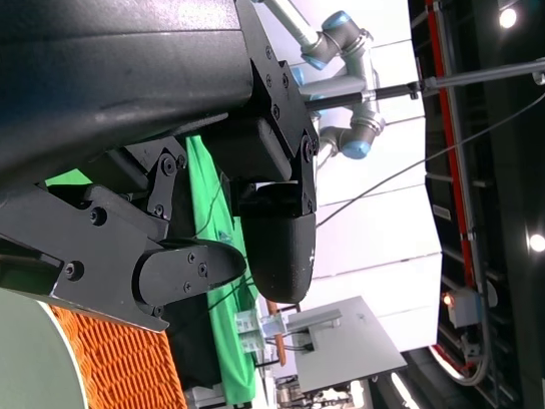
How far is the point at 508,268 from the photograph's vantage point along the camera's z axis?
11.338 ft

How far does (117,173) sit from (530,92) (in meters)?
3.33

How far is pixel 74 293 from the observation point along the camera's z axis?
88 mm

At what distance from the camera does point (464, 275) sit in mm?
4210

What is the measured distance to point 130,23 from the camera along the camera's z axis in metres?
0.07

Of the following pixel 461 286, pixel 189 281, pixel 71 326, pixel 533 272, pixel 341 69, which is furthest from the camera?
pixel 461 286

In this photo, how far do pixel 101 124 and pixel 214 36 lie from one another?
0.120 ft

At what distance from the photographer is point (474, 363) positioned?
4.50 metres

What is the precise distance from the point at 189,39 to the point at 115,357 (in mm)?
441

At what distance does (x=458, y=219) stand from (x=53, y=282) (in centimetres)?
428.2

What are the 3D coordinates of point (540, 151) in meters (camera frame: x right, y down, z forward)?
(1.979, -0.389, 2.929)

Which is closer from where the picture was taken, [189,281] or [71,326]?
[189,281]

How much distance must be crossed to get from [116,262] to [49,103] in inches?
1.98

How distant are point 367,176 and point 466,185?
2.11 meters

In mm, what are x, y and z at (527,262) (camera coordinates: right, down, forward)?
(2065, 467, 3200)

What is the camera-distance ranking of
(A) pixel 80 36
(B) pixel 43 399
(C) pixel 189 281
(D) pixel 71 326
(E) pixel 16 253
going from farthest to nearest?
(D) pixel 71 326 → (B) pixel 43 399 → (C) pixel 189 281 → (E) pixel 16 253 → (A) pixel 80 36

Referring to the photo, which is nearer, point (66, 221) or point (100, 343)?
point (66, 221)

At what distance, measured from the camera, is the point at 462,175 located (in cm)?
366.5

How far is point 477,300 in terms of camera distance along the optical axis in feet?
13.60

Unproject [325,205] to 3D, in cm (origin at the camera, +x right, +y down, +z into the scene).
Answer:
(27.4, 0.3, 207.5)

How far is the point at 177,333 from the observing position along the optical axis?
0.95 m

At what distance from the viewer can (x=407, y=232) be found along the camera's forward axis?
2136 millimetres

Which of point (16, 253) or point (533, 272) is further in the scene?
point (533, 272)
